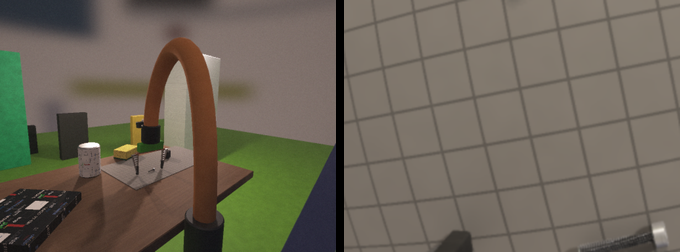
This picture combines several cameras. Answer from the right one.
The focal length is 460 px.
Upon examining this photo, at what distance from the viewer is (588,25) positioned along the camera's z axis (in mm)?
151

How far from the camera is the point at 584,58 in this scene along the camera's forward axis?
0.154m

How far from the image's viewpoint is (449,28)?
0.538 ft

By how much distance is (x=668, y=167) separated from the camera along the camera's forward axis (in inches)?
6.03

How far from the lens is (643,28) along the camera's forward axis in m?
0.147

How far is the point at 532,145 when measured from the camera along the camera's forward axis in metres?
0.164
